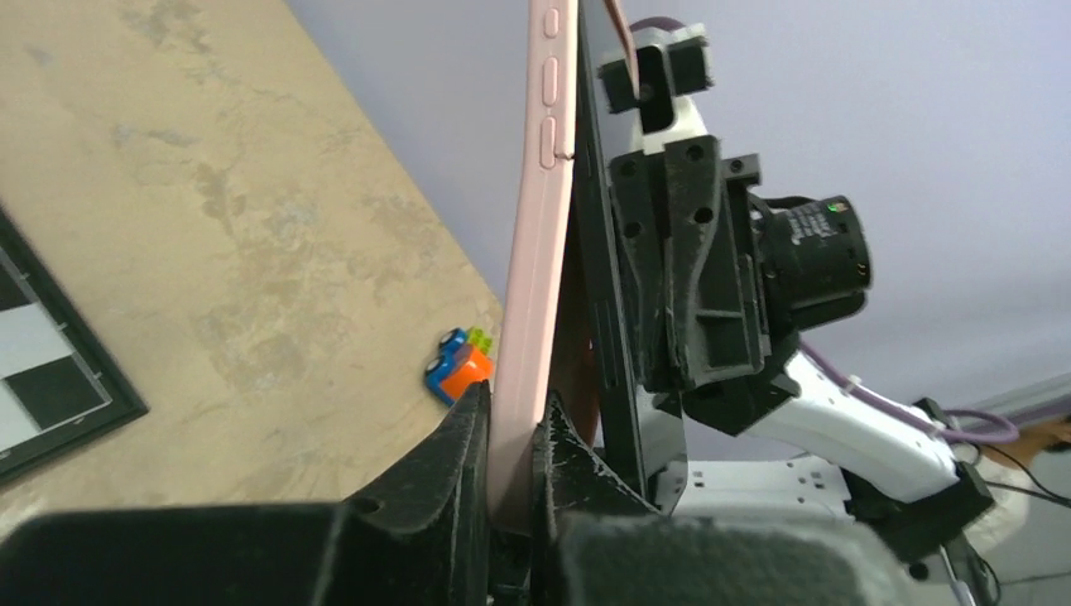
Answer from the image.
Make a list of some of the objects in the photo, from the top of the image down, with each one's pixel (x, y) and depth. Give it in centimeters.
- orange blue toy: [462, 360]; 57.8 cm
- black and white checkerboard: [59, 390]; 30.6 cm

